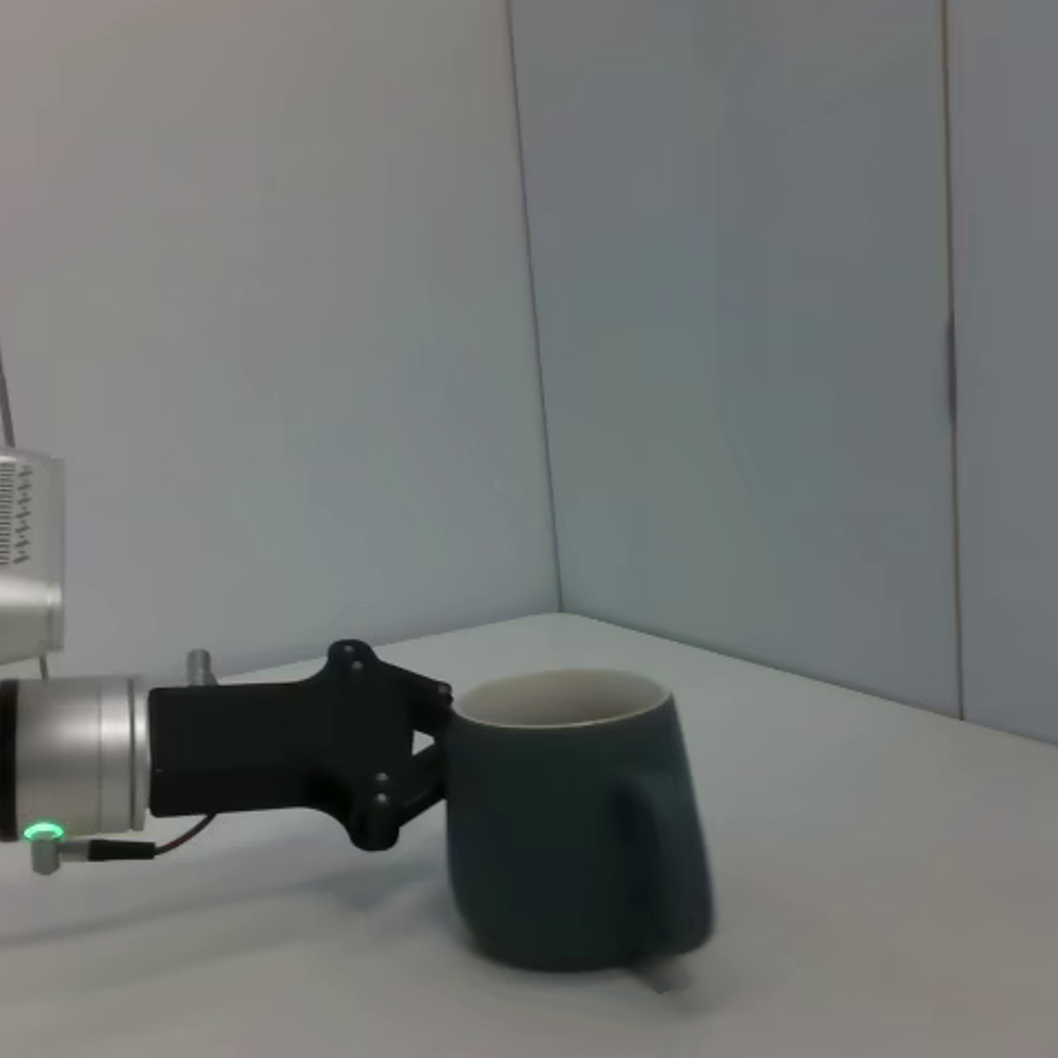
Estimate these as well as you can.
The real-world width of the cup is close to 89 mm.
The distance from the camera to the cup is 447 mm.
